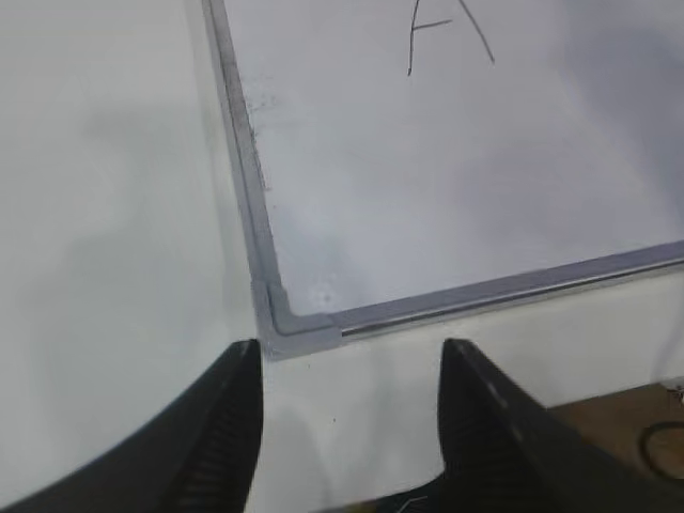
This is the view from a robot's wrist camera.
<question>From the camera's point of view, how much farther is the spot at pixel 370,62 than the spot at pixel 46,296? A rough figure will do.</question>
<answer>3 inches.</answer>
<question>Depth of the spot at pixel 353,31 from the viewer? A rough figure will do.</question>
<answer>17 inches.</answer>
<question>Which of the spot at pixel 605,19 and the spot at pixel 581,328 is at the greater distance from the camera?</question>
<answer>The spot at pixel 605,19.</answer>
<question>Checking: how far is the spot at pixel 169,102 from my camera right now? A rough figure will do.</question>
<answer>15 inches.</answer>
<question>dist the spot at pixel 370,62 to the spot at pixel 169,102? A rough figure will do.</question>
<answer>6 inches.</answer>
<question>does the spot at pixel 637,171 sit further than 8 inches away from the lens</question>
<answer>Yes.</answer>
